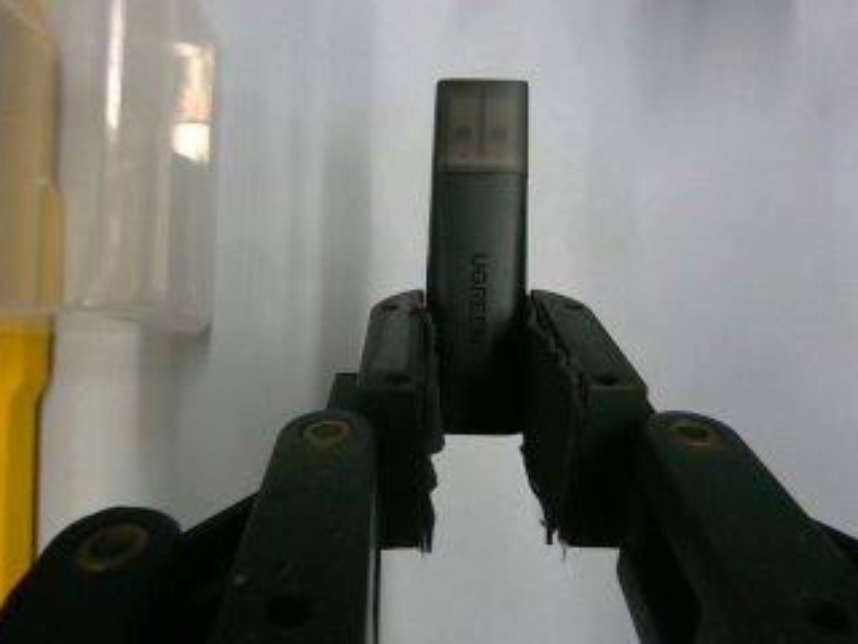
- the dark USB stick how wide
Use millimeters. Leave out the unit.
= 14
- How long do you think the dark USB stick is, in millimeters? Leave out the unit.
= 53
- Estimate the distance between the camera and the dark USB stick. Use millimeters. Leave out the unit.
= 86
